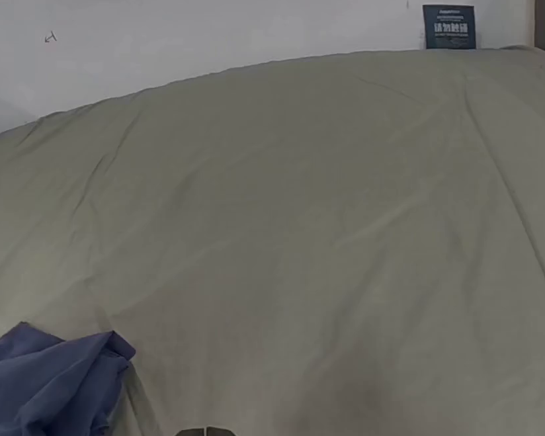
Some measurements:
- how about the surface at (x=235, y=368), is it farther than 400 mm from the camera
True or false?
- false
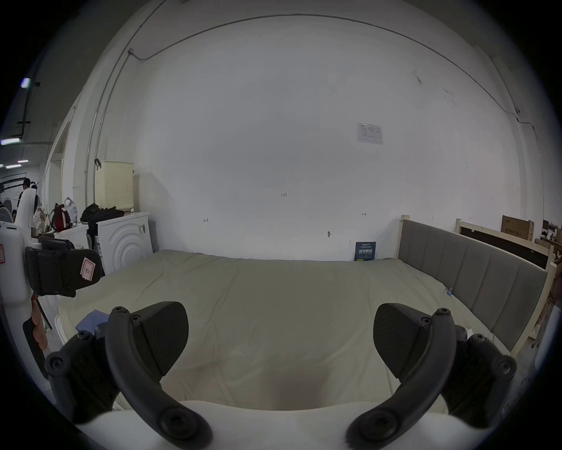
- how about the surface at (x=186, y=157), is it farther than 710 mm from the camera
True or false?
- true
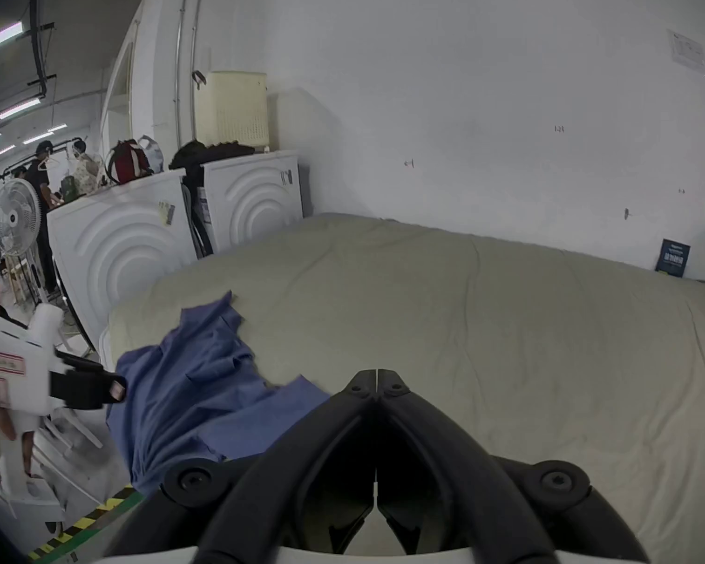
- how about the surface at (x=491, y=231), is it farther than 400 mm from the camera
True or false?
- true
